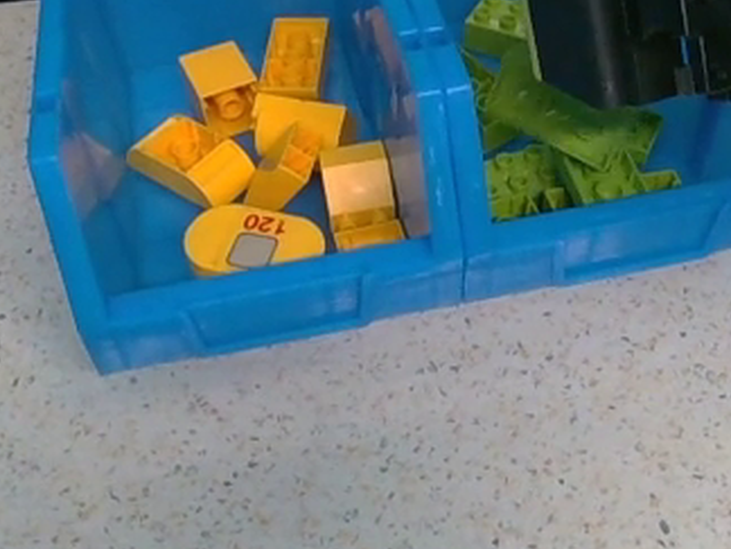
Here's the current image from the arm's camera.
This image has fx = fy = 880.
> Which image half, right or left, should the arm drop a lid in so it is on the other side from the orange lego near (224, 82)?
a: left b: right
b
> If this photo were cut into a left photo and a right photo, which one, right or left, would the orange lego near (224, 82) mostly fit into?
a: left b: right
a
